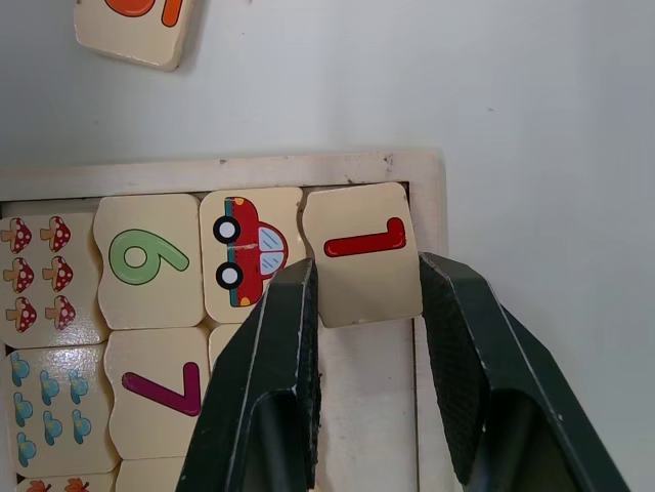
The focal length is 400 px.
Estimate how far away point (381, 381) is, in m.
0.114
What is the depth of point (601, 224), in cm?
11.6
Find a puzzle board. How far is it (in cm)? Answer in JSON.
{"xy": [355, 390], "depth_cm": 11.4}
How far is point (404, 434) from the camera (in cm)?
11.6
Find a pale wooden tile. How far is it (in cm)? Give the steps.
Pixel: (146, 235)
Endpoints: (145, 196), (152, 327)
Size in pixels = sqrt((152 - 145)**2 + (327 - 196)**2) = 131 px
True size ~ 3.6 cm
Distance = focal length * true size / size in pixels = 400 * 3.6 / 131 = 11.0 cm
